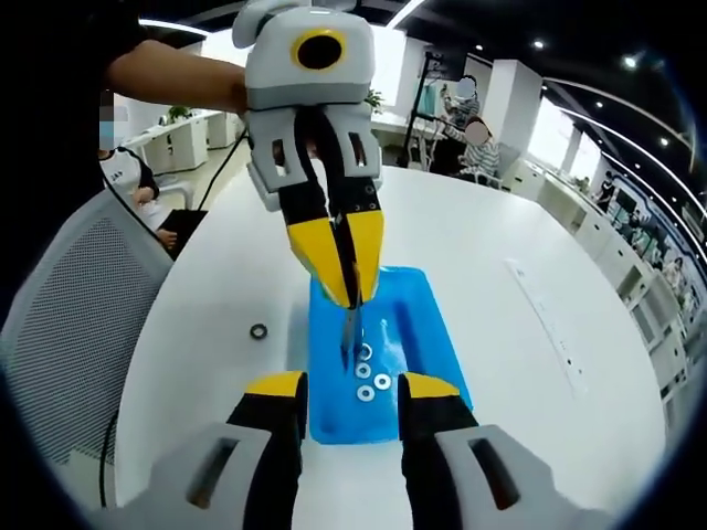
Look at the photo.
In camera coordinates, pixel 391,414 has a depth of 180 mm.
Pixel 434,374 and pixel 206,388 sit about 219 mm from each other.
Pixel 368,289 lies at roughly 120 mm from the camera.
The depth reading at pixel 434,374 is 196 mm.
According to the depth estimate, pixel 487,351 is 242 mm from the camera.
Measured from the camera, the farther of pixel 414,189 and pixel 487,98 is pixel 487,98.
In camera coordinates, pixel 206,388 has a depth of 168 mm.
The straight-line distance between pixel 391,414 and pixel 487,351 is 147 mm.
